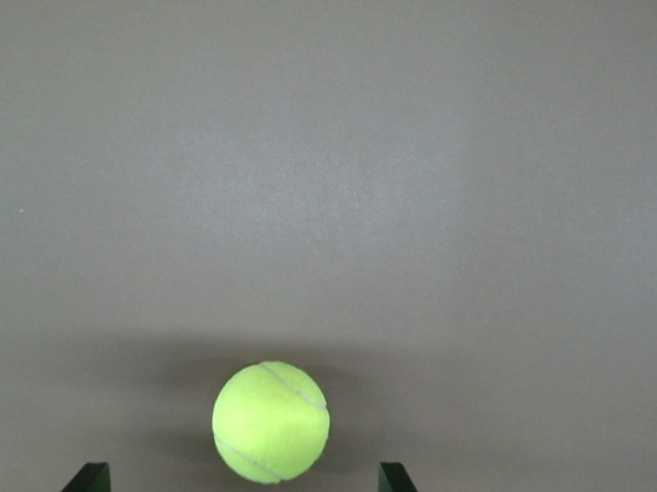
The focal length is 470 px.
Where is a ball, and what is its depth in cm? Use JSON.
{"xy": [271, 422], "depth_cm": 24.9}
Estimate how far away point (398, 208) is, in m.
0.288
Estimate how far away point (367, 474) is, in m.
0.298
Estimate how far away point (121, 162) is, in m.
0.285
